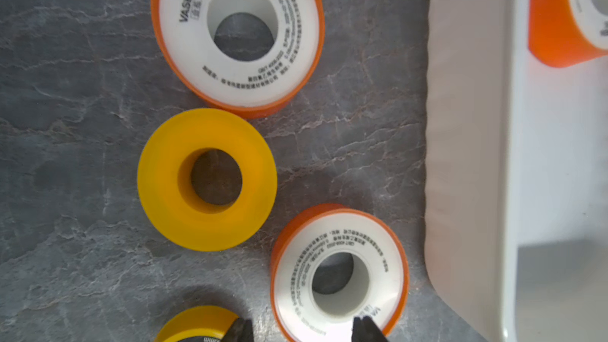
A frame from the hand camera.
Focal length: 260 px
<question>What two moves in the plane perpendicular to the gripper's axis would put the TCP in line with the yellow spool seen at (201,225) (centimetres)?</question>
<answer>4.3 cm left and 2.3 cm up in the end effector's frame.</answer>
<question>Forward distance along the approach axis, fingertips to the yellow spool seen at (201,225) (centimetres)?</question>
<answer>Around 2.9 cm to go.</answer>
